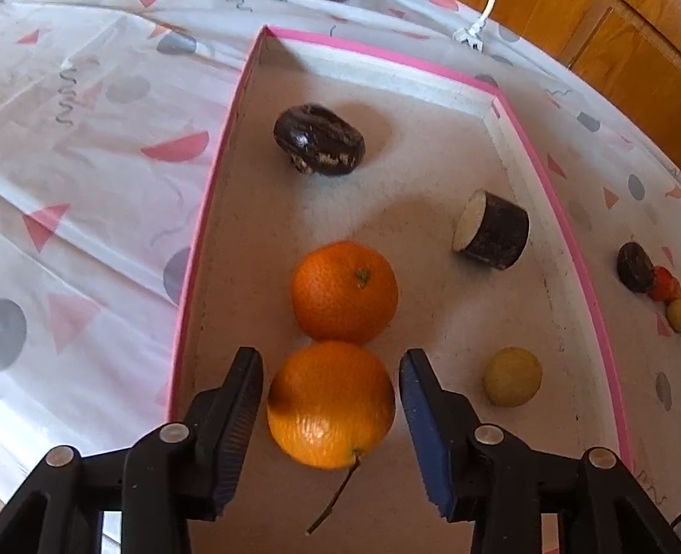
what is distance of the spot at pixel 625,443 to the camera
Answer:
135 mm
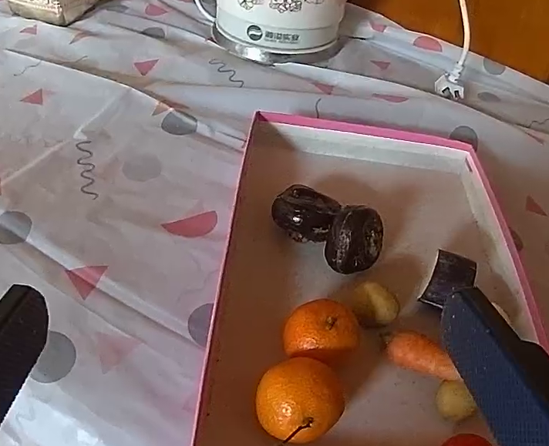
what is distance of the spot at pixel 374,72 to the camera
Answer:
508 mm
